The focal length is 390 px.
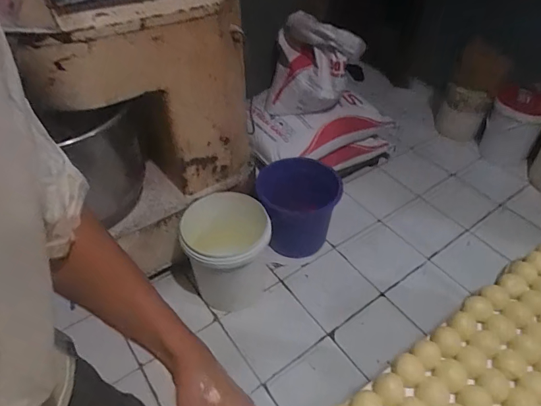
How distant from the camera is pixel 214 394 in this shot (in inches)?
16.40

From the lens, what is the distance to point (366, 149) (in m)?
2.04

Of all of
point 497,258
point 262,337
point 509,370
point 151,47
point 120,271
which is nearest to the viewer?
point 120,271

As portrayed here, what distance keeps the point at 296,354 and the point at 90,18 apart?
120.6 cm

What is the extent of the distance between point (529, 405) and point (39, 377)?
62.8 centimetres

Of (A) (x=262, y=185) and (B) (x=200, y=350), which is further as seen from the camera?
(A) (x=262, y=185)

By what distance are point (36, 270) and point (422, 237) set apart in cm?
175.9

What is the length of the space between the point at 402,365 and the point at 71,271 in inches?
18.66

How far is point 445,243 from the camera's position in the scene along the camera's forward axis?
173.7 centimetres

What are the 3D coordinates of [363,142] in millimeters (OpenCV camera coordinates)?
(473, -309, 1971)

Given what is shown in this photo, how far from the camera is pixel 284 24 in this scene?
5.339 ft

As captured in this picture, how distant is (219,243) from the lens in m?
1.54

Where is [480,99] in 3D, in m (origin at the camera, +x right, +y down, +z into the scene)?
(1.084, -0.533, 1.963)

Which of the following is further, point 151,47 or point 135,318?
point 151,47

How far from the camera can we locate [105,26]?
1017 mm

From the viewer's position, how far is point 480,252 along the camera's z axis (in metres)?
1.66

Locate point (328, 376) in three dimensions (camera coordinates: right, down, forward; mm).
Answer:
(203, 604, 1359)

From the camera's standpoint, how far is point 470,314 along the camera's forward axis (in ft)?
2.11

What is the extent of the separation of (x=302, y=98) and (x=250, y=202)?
1.933ft

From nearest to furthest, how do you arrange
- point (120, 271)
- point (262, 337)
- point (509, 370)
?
point (120, 271) → point (509, 370) → point (262, 337)

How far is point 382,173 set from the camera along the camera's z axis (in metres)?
2.12

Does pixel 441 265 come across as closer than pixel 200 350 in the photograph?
No

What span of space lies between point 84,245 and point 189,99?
92.6cm
